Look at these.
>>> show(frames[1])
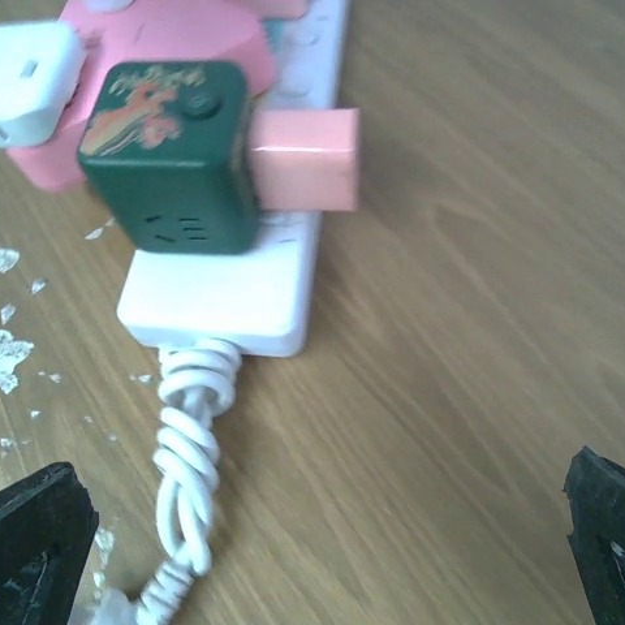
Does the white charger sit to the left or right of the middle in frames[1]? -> left
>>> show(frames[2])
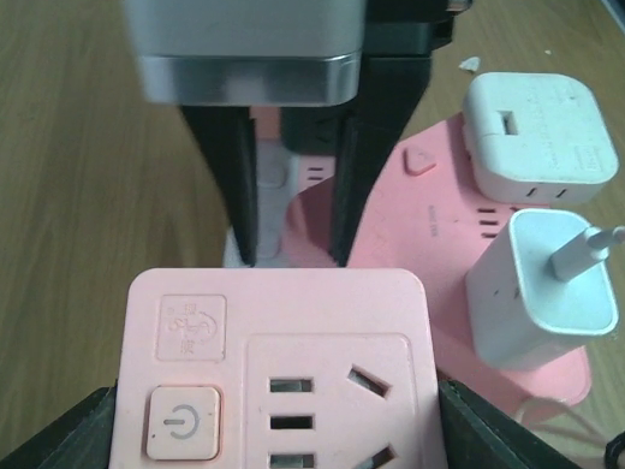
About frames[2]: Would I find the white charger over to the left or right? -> right
